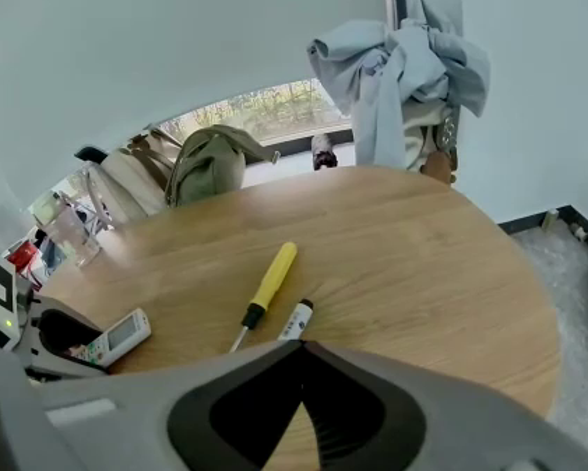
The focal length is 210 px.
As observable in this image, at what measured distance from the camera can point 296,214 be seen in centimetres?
32.7

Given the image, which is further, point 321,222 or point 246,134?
point 246,134

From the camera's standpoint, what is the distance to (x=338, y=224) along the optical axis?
28.8cm

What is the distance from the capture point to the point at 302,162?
63.9cm

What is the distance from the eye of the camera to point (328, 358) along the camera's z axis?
0.083m

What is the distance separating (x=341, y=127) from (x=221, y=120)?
0.516 meters

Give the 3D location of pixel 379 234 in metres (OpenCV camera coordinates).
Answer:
(0.109, -0.002, 0.256)

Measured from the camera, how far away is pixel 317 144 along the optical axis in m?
0.600

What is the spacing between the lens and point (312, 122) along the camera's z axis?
806 mm

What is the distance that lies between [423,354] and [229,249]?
0.267 m

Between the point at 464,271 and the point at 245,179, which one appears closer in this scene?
the point at 464,271

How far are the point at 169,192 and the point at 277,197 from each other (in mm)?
273

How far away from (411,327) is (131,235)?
0.543 m

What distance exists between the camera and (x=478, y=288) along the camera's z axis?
16.6 cm

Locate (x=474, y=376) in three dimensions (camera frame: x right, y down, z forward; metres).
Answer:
(0.141, 0.113, 0.114)

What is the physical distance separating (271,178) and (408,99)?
40.5cm

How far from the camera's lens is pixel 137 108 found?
519mm

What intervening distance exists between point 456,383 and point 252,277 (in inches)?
8.85

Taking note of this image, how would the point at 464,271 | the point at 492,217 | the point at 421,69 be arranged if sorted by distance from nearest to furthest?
1. the point at 464,271
2. the point at 421,69
3. the point at 492,217

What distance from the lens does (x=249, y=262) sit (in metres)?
0.272

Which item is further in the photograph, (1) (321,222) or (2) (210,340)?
(1) (321,222)

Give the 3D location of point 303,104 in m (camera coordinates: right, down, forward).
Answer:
(0.035, -0.543, 0.790)

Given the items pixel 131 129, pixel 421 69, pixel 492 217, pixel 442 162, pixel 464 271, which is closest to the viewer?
pixel 464 271
